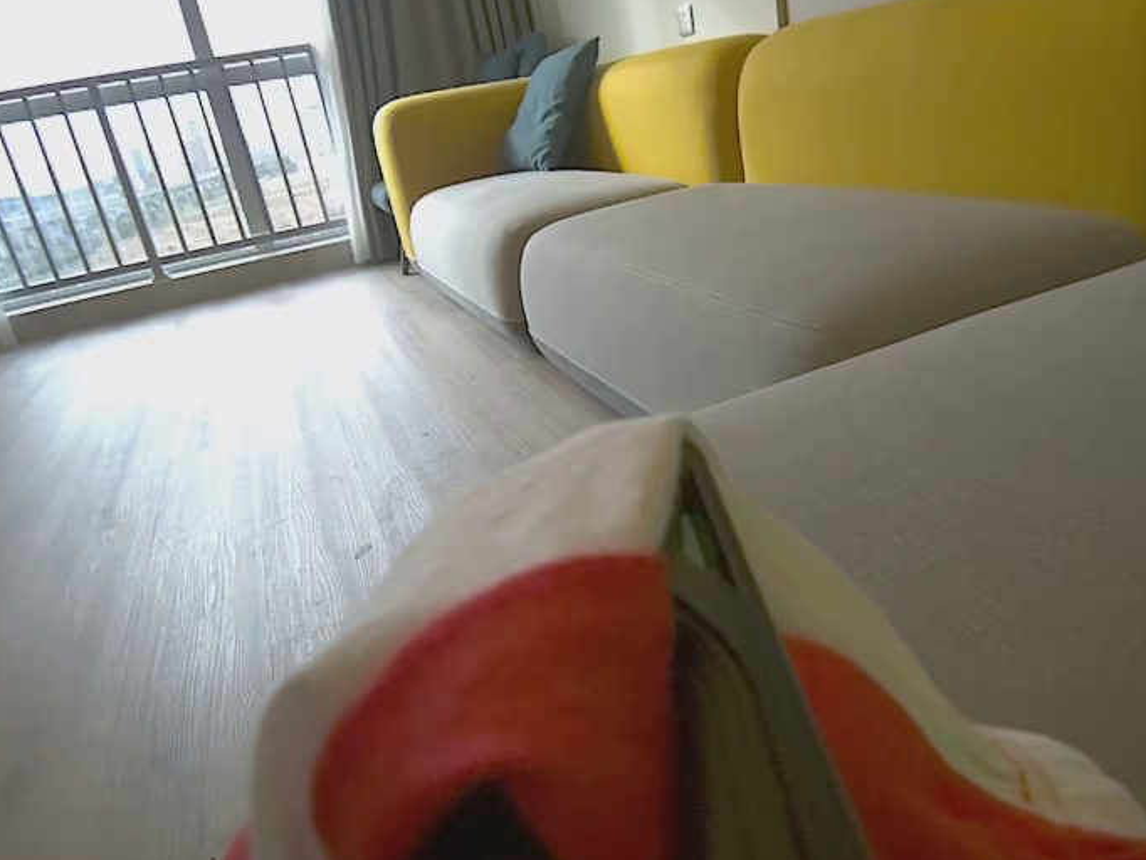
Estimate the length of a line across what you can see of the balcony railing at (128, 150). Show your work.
Physical size ≈ 86.1 cm
Edge pixels: (114, 74), (152, 277)
Apparent size = sqrt((152 - 114)^2 + (277 - 74)^2) = 207 px
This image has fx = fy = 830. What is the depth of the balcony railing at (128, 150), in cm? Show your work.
Distance = focal length * physical size / apparent size = 830 * 86.1 / 207 = 345.2 cm
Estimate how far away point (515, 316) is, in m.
1.95
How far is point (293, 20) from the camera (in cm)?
371.1
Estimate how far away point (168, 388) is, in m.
2.32
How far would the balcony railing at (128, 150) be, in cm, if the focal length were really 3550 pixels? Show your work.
Distance = focal length * physical size / apparent size = 3550 * 86.1 / 207 = 1476.6 cm
